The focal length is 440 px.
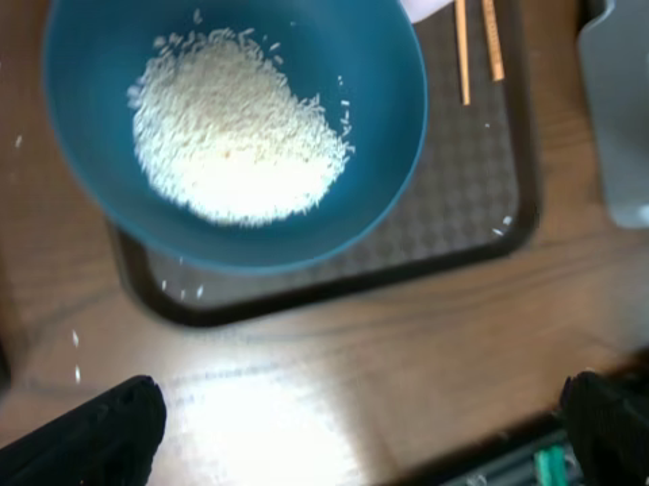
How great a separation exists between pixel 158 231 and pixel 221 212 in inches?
1.82

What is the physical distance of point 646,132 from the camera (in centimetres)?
30.9

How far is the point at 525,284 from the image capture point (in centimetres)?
34.3

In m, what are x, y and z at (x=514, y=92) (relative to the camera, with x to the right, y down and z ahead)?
(0.146, -0.116, 0.325)

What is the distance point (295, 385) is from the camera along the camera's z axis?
0.306 m

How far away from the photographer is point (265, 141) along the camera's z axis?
28.2 cm

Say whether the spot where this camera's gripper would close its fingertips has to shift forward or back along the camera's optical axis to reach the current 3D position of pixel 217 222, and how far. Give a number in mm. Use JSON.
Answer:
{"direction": "forward", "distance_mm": 185}

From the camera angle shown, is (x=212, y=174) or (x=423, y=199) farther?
(x=423, y=199)

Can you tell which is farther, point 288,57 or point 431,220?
point 431,220

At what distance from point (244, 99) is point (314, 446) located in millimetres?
240

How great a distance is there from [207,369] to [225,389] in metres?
0.018

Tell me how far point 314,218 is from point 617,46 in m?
0.263

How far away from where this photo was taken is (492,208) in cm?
33.0

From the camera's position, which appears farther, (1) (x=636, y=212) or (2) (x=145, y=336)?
(1) (x=636, y=212)

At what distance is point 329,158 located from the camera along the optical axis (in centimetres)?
29.6

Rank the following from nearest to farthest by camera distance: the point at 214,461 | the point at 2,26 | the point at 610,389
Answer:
1. the point at 610,389
2. the point at 2,26
3. the point at 214,461

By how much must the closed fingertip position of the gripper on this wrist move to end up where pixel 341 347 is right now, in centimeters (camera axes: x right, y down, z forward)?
(0.6, 4.0, 21.7)

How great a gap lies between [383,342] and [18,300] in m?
0.229

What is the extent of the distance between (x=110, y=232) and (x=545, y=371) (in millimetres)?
343

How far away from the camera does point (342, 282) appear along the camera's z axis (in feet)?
1.008

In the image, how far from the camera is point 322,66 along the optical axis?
294 mm

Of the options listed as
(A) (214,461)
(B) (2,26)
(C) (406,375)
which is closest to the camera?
(B) (2,26)

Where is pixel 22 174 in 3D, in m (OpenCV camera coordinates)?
(-0.172, -0.039, 0.264)

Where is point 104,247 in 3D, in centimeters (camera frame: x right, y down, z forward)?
(-13.2, 0.3, 27.5)

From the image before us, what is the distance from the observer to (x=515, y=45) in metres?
0.318

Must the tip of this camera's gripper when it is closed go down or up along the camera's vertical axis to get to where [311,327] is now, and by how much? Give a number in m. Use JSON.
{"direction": "down", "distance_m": 0.025}

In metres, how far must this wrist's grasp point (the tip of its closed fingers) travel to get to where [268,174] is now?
0.209
